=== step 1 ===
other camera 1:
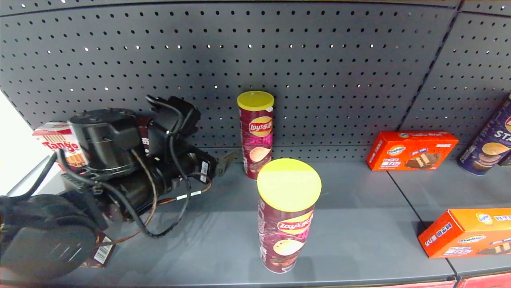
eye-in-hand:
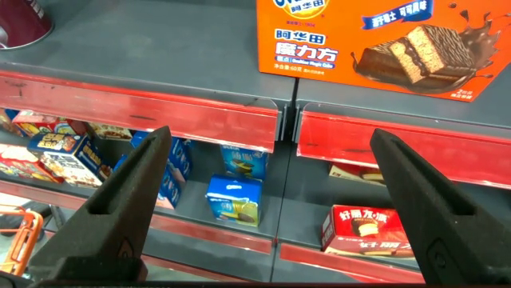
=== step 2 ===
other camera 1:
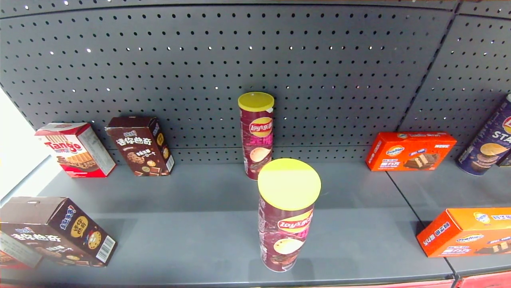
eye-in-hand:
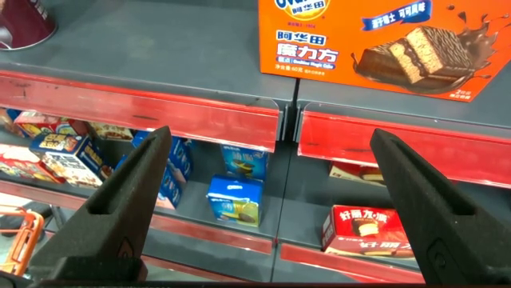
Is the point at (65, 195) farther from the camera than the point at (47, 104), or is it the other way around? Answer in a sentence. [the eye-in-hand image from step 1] It's the point at (65, 195).
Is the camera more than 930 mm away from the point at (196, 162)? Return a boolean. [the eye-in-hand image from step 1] false
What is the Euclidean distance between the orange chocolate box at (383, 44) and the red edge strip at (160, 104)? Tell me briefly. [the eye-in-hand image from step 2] Best guess: 193 mm.
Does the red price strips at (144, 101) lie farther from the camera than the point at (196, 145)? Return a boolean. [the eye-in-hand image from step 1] false
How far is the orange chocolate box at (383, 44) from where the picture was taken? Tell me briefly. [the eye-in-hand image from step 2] Roughly 193 mm.
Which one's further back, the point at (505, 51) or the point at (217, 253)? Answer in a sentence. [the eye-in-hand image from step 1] That's the point at (217, 253).
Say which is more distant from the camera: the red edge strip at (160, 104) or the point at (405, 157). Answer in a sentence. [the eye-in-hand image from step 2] That's the red edge strip at (160, 104).
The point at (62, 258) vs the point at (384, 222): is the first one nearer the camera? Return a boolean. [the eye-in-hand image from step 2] true
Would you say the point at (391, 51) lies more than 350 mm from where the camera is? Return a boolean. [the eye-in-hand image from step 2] false
